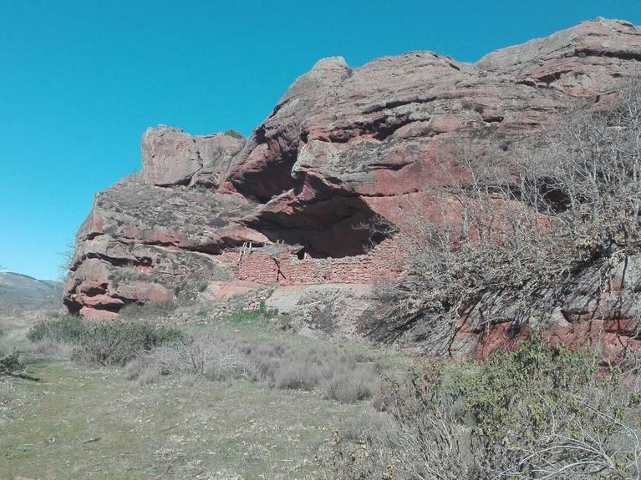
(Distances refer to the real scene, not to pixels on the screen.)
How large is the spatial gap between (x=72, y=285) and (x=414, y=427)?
21.8 m

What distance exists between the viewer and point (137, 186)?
29.0 meters

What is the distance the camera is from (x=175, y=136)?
35.5 m

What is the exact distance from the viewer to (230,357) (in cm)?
940

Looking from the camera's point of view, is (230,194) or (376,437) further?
(230,194)

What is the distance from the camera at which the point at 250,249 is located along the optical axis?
22398 millimetres

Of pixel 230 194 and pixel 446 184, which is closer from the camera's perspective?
pixel 446 184

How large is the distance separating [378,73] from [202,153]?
19.1 meters

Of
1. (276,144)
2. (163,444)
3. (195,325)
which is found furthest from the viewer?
(276,144)

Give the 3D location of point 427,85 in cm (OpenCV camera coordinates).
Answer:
(396, -579, 1757)

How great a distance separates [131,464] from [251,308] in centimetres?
1301

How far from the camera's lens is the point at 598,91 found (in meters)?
16.0

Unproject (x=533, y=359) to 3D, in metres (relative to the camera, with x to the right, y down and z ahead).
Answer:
(1.37, 0.77, 3.10)

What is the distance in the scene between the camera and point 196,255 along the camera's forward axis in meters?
22.6

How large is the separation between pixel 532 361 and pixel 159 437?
171 inches

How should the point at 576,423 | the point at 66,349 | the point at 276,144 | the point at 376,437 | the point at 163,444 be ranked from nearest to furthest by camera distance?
the point at 576,423, the point at 376,437, the point at 163,444, the point at 66,349, the point at 276,144

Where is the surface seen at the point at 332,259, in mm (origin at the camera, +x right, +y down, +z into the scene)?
(403, 718, 17280)

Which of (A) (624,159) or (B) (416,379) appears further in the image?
(A) (624,159)

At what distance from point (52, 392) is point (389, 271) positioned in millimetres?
9788

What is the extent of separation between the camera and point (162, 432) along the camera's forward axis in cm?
566

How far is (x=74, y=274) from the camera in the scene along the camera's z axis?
68.5 ft

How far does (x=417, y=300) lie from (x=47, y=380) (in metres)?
8.22

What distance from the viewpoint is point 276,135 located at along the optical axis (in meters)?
23.6
